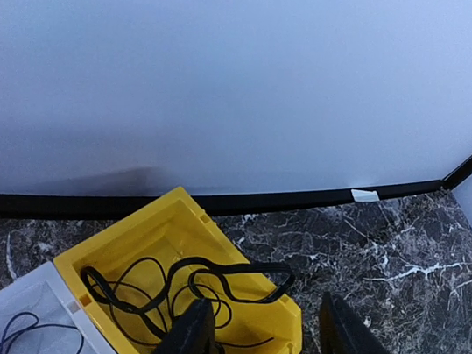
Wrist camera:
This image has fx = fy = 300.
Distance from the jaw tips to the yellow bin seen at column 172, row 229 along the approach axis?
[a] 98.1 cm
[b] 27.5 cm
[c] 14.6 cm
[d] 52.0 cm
[c] 14.6 cm
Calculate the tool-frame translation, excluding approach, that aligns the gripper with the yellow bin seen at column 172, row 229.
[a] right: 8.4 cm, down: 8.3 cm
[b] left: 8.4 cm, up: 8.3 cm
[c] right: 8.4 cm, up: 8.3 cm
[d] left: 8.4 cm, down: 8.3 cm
[d] left: 8.4 cm, down: 8.3 cm
